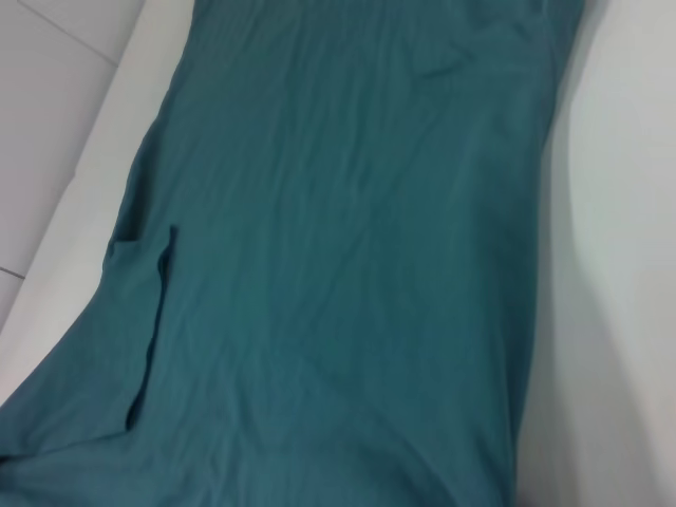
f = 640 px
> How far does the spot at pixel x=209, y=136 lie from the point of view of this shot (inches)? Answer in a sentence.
The spot at pixel x=209, y=136 has a depth from the camera of 23.2 inches.
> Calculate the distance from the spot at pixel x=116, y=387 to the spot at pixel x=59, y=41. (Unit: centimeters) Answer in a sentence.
The spot at pixel x=116, y=387 and the spot at pixel x=59, y=41 are 70.1 centimeters apart.
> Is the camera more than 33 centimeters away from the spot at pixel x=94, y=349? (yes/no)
Yes
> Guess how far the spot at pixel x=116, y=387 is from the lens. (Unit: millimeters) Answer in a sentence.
The spot at pixel x=116, y=387 has a depth from the camera of 491 millimeters.
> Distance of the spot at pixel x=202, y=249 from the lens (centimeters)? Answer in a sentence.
In camera coordinates, the spot at pixel x=202, y=249 has a depth of 49.3 centimeters.
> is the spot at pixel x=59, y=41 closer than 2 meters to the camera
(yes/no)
Yes
